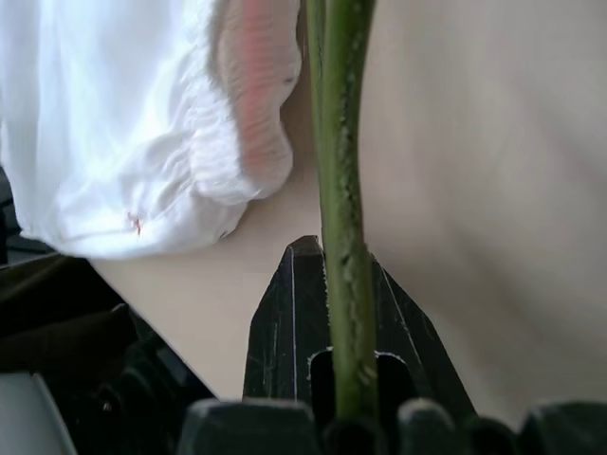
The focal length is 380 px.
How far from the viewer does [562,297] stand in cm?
8.7

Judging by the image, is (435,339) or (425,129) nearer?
(435,339)

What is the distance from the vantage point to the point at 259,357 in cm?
6.0

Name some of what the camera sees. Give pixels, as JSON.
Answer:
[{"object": "wire", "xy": [340, 191]}]

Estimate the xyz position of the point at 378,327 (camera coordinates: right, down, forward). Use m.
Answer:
(0.014, 0.017, 0.065)

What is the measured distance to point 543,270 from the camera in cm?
8.9

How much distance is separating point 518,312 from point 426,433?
0.188ft

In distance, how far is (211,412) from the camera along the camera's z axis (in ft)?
0.151

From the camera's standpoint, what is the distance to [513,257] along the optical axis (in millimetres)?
92

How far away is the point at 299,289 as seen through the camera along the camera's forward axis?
0.070m

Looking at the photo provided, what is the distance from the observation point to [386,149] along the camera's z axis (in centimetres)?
10.7

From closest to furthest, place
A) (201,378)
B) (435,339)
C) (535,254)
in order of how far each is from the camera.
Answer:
(435,339) < (535,254) < (201,378)

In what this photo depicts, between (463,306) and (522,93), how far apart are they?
2.19 inches

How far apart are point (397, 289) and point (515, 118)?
5.2 cm

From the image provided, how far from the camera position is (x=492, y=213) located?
3.68 inches

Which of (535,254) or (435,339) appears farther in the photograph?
(535,254)

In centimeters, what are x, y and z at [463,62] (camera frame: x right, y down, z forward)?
(4.1, -4.1, 9.2)
